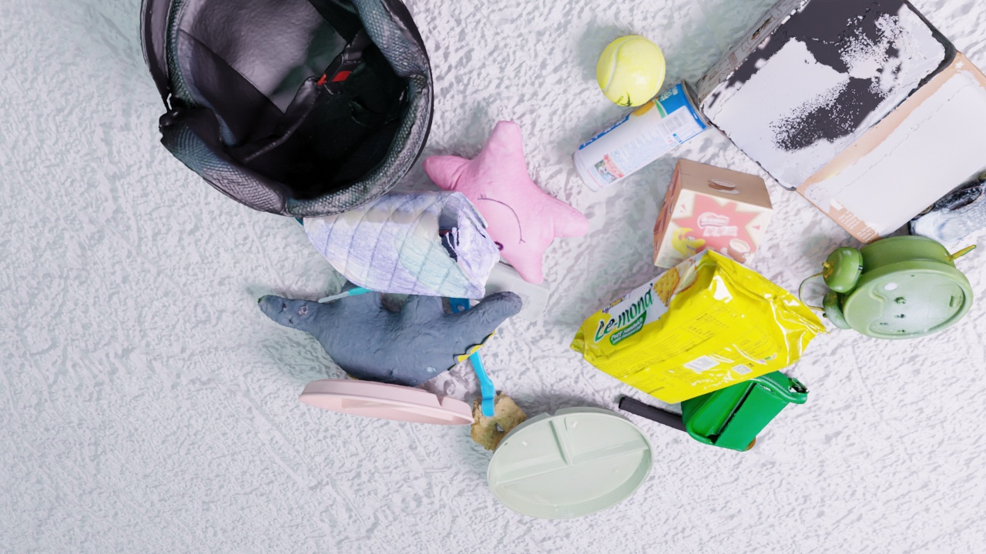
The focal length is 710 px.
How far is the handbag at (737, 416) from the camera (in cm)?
87.0
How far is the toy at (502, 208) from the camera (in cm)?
78.6
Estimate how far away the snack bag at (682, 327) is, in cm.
77.3
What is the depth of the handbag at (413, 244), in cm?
76.2
